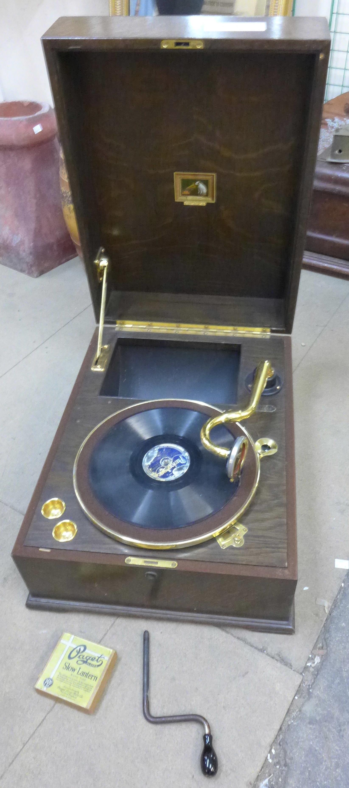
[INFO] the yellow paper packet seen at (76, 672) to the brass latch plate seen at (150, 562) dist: 0.21 m.
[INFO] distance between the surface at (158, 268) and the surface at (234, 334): 0.19 m.
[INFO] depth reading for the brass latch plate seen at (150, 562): 1.13 m.
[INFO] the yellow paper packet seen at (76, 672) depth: 1.18 m.
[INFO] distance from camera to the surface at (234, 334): 1.46 m.
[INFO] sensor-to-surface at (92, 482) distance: 1.22 m.
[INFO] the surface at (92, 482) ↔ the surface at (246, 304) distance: 0.48 m.
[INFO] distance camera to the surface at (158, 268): 1.50 m.
